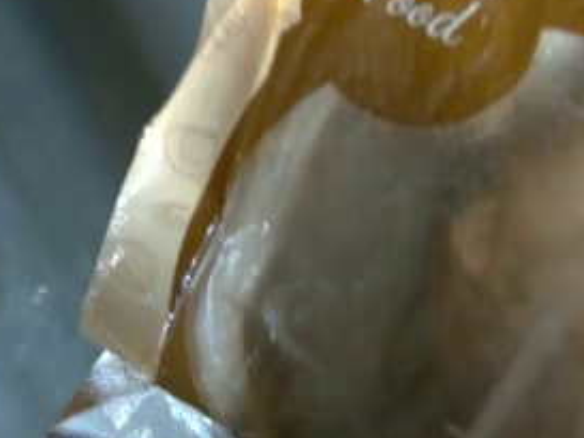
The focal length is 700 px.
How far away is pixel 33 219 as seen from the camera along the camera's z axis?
3.76 inches

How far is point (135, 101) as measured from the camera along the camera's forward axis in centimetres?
8.9

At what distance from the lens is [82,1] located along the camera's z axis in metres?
0.085

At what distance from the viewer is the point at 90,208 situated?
94 millimetres

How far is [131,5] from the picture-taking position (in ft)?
0.276

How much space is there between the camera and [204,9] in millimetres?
83

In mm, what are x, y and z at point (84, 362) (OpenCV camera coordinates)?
(-29, 21, 103)

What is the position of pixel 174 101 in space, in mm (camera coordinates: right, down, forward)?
(-14, -14, 89)

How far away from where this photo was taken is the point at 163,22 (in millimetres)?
85

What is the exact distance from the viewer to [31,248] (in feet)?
0.318

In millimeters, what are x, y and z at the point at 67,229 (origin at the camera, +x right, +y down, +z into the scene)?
(-29, 2, 96)

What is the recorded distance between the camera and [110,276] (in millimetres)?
97
